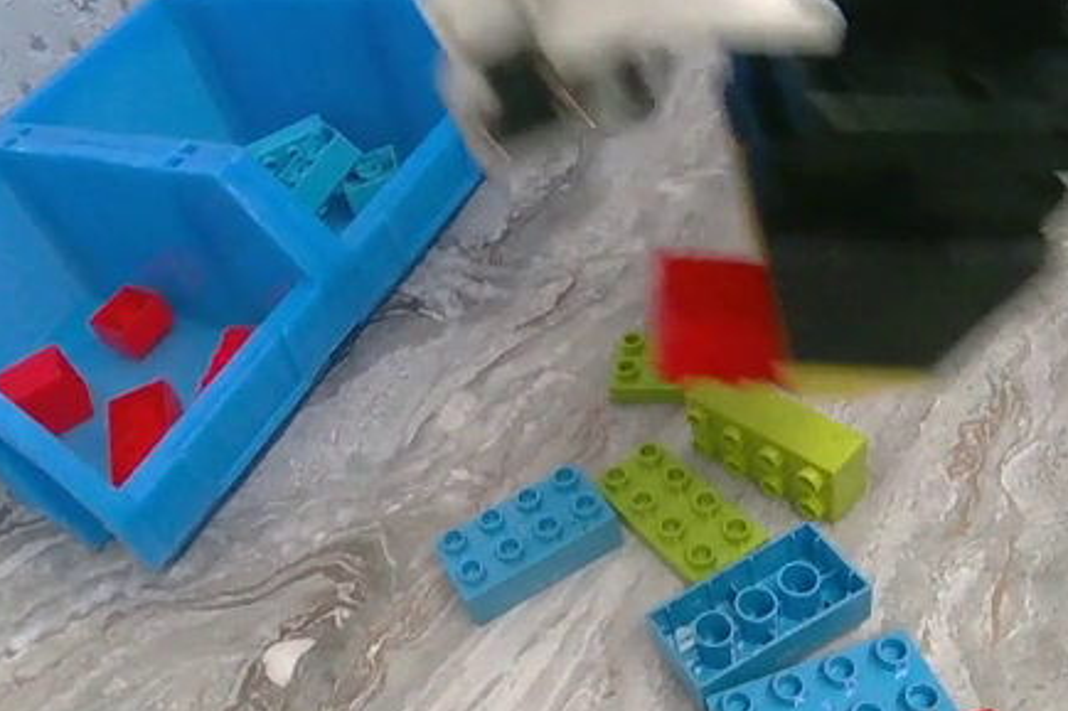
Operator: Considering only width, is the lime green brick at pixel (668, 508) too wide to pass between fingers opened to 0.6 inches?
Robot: yes
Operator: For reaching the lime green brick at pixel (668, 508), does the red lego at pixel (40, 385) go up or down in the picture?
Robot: down
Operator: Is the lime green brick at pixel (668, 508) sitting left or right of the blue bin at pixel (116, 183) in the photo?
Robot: right
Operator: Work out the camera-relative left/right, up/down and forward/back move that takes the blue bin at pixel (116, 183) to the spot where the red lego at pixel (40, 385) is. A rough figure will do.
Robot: 2 inches left, then 4 inches down, then 1 inch forward
